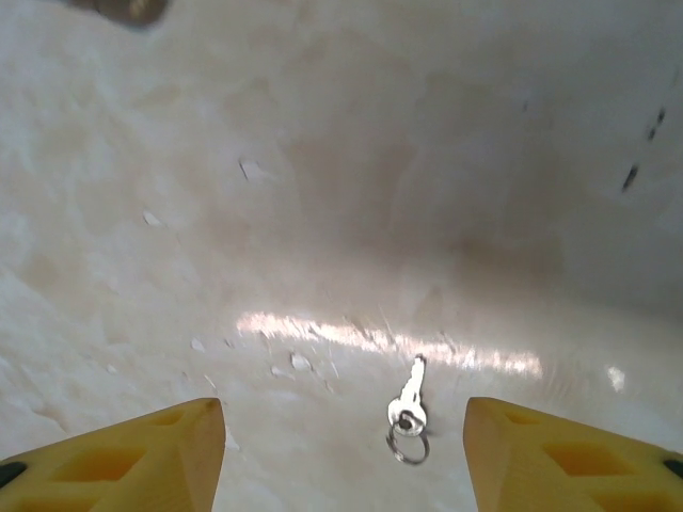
closer to camera: the key at pixel (408, 403) or the spot at (578, 460)?
Answer: The spot at (578, 460).
For the log: distance between the key at pixel (408, 403) and the spot at (116, 336) in centimeters?
Answer: About 13.4 centimetres.
How far is it from the spot at (59, 138) over to the spot at (578, 460) in centimeters?
Answer: About 20.9 centimetres.
